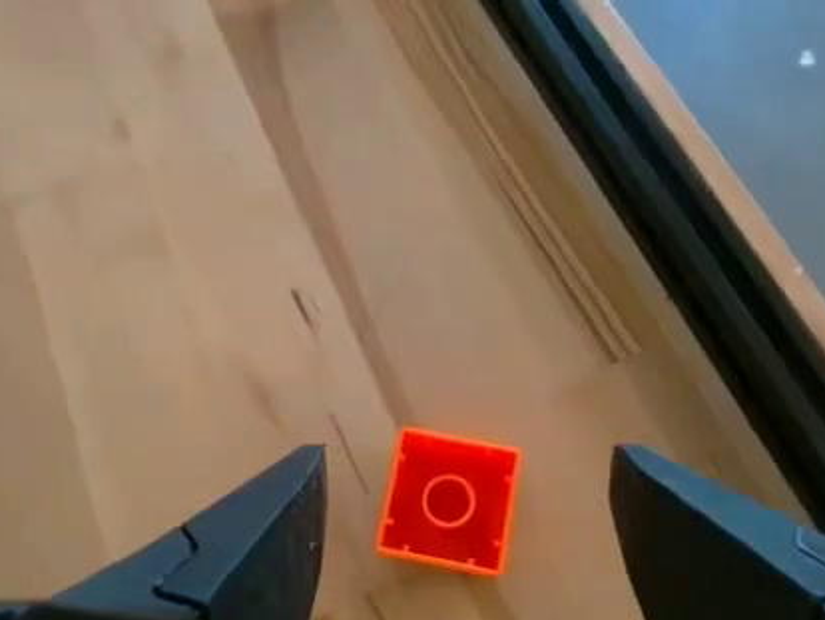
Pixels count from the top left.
Test: the orange-red block width greater than 1 centimetre? Return a boolean. -> true
What's the camera's distance to the orange-red block in centimetres? Reply in plain English. -> The z-distance from the camera to the orange-red block is 16.5 centimetres.
